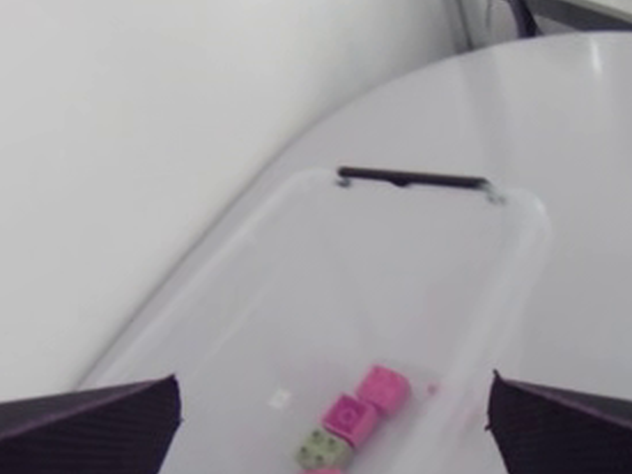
Operator: Give me the depth of the point at column 180, row 155.
A. 36.9 cm
B. 68.4 cm
Robot: B
Operator: Along the viewing direction, how far away is the point at column 389, row 123?
A. 41.1 cm
B. 21.5 cm
C. 78.6 cm
D. 150.3 cm
Robot: C
Operator: depth from camera for the point at column 348, row 353
A. 44.4 cm
B. 88.3 cm
C. 11.2 cm
D. 22.3 cm
Robot: A
Operator: The point at column 630, row 74 and the point at column 387, row 228: distance?
A. 58.5 cm
B. 111.4 cm
Robot: A
Operator: ok so the point at column 387, row 228 and the point at column 630, row 74, which one is further away from the camera in this shot
A. the point at column 387, row 228
B. the point at column 630, row 74
Robot: B
